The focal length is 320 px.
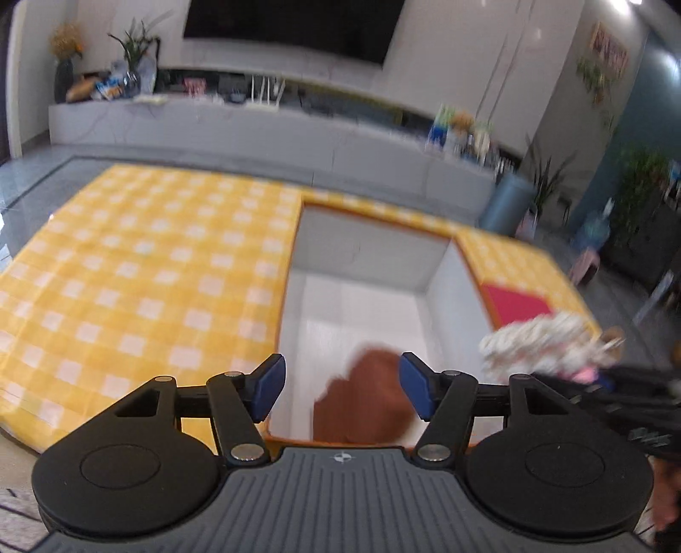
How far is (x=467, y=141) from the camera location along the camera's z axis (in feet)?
5.58

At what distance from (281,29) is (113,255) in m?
1.58

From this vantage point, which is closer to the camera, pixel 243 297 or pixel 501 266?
pixel 243 297

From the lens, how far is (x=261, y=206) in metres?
0.54

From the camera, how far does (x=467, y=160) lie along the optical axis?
5.687 ft

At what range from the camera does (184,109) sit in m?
1.39

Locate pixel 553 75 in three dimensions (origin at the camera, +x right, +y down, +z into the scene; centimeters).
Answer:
(138.6, -136.7, 140.4)

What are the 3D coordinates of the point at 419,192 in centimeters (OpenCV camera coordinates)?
(44.9, -53.7, 177.9)

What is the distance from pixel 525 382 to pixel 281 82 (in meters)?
1.90

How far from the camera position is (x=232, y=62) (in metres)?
1.43

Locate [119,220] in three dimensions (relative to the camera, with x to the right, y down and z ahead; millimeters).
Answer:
(-357, -100, 411)

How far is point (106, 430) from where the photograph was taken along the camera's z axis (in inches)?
2.23

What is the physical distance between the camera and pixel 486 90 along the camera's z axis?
154.8 centimetres

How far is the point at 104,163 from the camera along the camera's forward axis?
50.71 inches

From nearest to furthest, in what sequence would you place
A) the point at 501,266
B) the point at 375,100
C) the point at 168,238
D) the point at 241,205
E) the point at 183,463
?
the point at 183,463
the point at 168,238
the point at 241,205
the point at 501,266
the point at 375,100

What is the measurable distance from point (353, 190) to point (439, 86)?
856 mm

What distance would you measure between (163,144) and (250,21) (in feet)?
2.81

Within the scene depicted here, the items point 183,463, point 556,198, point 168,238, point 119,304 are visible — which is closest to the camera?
point 183,463

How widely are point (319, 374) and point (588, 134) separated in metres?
2.57

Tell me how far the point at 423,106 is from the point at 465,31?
1.905 feet

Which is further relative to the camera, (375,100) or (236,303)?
(375,100)

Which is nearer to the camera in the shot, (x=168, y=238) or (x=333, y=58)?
(x=168, y=238)

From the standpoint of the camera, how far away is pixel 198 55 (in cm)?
137.3
